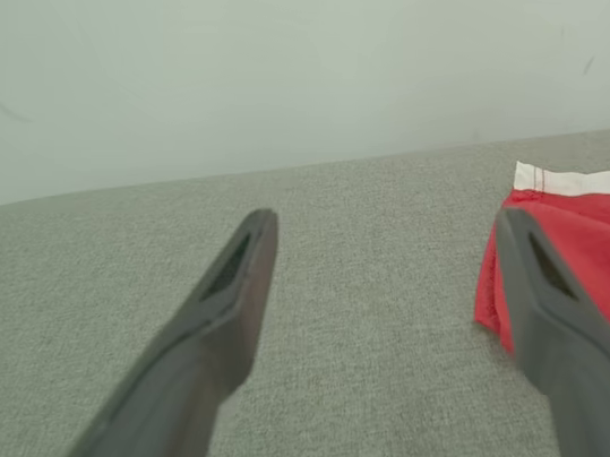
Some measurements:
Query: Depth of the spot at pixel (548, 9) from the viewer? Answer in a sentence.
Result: The range from the camera to the spot at pixel (548, 9) is 18.7 inches.
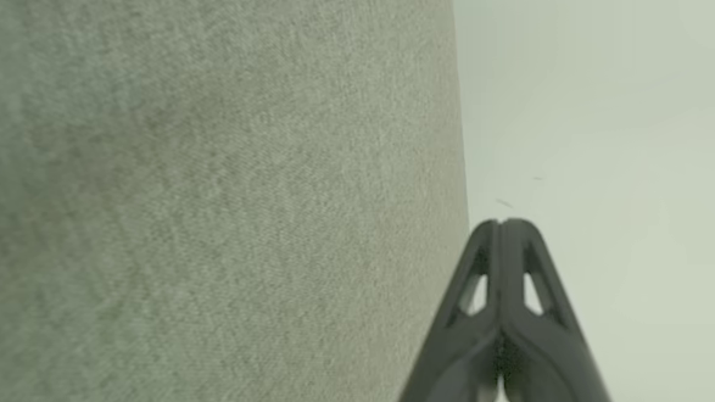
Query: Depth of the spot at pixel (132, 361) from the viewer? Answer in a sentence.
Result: The range from the camera to the spot at pixel (132, 361) is 4.8 inches.
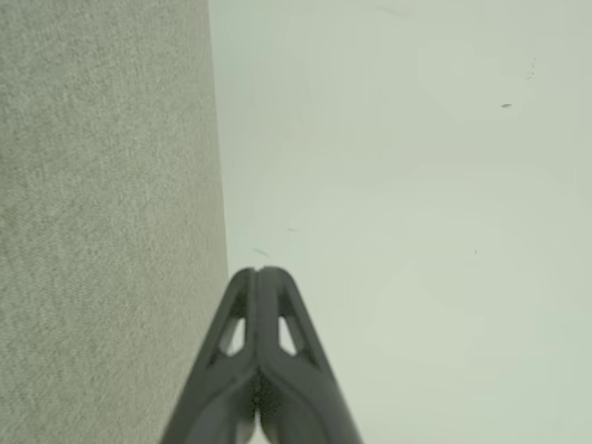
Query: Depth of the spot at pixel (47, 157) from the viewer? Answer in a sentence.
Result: The range from the camera to the spot at pixel (47, 157) is 5.6 inches.
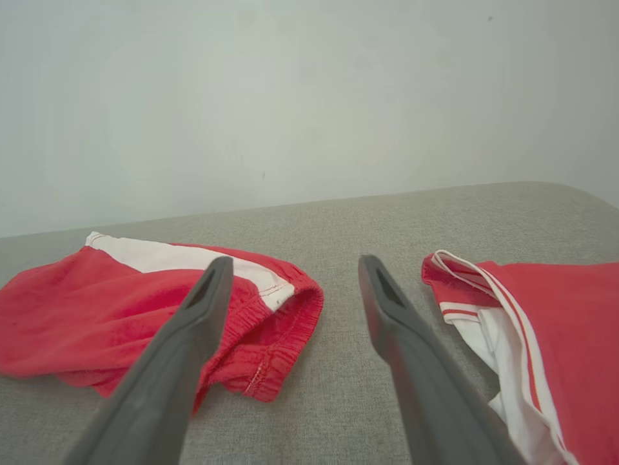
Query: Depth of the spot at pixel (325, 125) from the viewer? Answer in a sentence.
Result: The range from the camera to the spot at pixel (325, 125) is 19.9 inches.
